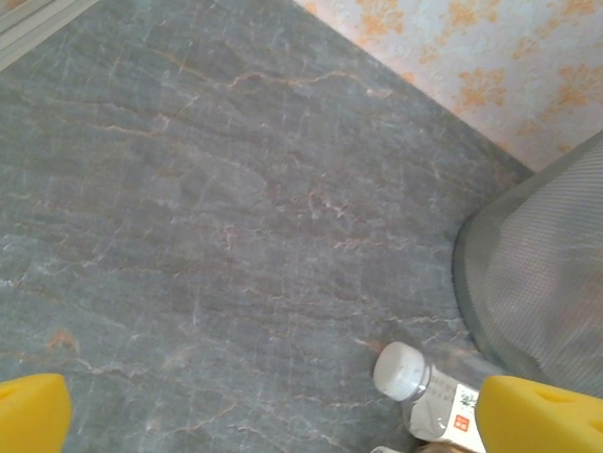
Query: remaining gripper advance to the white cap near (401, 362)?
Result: 16.0 cm
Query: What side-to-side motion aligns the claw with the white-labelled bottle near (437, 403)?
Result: 11.9 cm to the right
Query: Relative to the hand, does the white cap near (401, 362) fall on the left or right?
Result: right
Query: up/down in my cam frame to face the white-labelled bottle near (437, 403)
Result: down
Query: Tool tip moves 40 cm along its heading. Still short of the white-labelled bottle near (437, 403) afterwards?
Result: nope
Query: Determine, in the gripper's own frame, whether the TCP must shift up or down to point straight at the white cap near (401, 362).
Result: down
